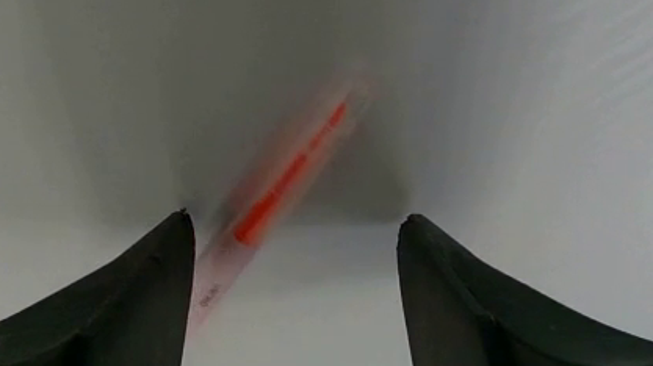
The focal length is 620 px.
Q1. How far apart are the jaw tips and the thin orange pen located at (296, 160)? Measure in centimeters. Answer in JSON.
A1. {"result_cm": 2.0}

